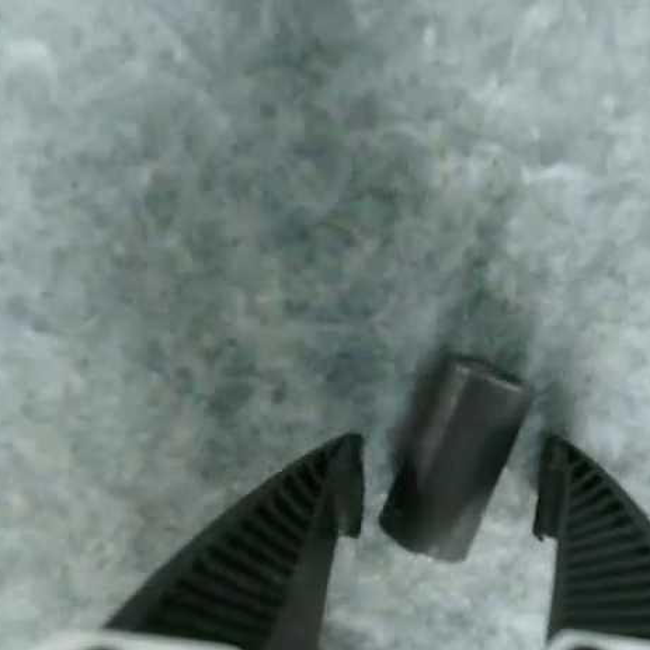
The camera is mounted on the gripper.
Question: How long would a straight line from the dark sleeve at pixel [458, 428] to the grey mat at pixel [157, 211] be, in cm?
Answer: About 8 centimeters apart.

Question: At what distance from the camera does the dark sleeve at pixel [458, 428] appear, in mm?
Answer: That's 115 millimeters.

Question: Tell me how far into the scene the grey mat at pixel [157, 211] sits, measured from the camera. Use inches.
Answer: Around 5 inches.

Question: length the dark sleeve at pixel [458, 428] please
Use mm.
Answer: 38 millimeters, roughly.

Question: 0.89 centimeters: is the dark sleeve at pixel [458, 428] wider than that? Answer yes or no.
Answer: yes

